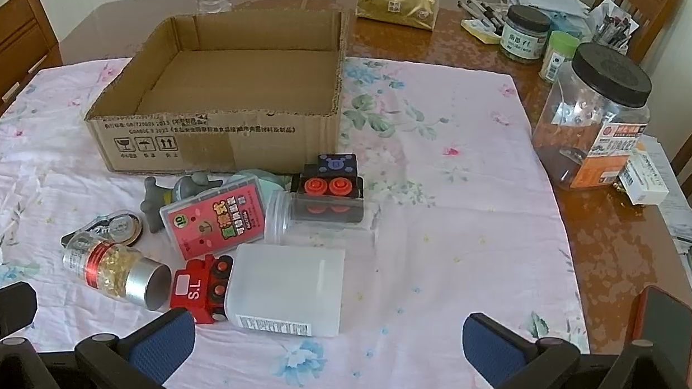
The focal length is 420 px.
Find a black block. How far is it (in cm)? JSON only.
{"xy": [333, 172], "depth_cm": 36.9}
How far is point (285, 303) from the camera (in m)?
0.294
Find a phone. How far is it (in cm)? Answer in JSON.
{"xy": [666, 332], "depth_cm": 29.1}
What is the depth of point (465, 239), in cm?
37.1
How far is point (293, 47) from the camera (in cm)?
55.5
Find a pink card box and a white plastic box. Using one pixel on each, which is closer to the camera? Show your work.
Pink card box: at (219, 225), depth ≈ 34.7 cm
White plastic box: at (288, 290), depth ≈ 30.1 cm
Depths: 30.1 < 34.7
Closer to the camera: white plastic box
